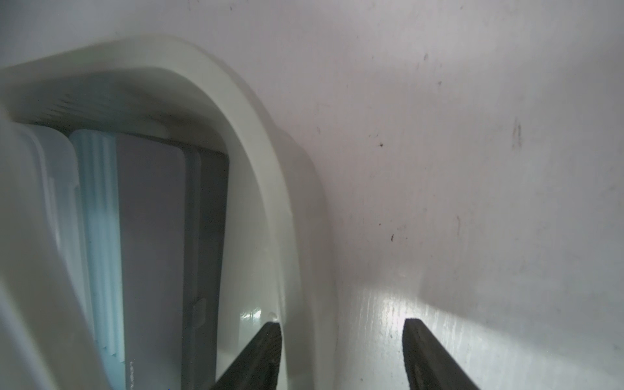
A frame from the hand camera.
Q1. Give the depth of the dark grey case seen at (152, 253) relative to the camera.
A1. Roughly 133 millimeters

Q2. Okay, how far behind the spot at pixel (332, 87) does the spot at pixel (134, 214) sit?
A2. Roughly 20 millimeters

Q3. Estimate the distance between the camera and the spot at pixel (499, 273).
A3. Roughly 94 millimeters

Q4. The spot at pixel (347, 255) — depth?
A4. Roughly 119 millimeters

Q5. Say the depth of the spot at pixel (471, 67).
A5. Roughly 89 millimeters

